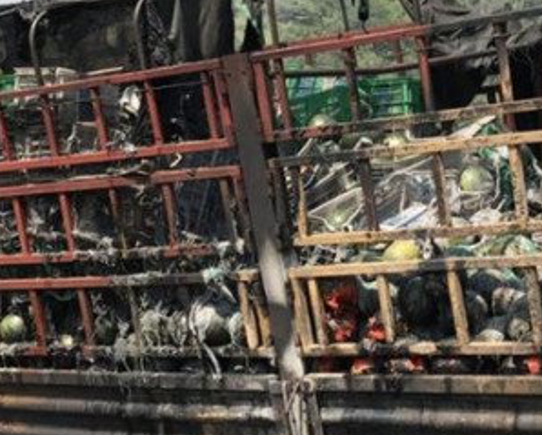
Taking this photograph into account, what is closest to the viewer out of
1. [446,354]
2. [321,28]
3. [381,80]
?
[446,354]

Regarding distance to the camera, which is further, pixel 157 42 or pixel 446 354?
pixel 157 42

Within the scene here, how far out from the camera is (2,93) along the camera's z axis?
21.1 feet

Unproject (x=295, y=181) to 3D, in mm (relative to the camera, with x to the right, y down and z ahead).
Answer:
(117, -176, 5558)

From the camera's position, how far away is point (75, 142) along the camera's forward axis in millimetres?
6434

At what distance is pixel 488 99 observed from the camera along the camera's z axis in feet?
29.5

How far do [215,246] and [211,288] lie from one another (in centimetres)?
25

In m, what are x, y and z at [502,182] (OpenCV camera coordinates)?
(1.26, -0.18, 6.27)

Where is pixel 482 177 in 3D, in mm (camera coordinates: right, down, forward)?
(1161, -214, 6341)

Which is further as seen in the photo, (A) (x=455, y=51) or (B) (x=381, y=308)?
(A) (x=455, y=51)

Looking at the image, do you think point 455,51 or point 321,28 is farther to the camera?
point 321,28

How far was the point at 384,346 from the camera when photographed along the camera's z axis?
5.26 metres

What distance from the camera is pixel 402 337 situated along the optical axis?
5.31m

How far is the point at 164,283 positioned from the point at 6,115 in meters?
1.52

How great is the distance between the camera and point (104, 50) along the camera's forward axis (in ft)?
22.1

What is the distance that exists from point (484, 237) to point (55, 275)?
2.51 m

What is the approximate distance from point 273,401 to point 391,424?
2.18 feet

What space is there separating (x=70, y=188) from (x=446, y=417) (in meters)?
2.46

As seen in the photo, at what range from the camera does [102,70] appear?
6.78 meters

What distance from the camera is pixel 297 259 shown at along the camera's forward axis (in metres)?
5.56

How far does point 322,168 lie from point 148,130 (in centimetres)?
98

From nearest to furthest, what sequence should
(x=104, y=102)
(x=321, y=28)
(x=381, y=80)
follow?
(x=104, y=102), (x=381, y=80), (x=321, y=28)

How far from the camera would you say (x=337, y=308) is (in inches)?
218
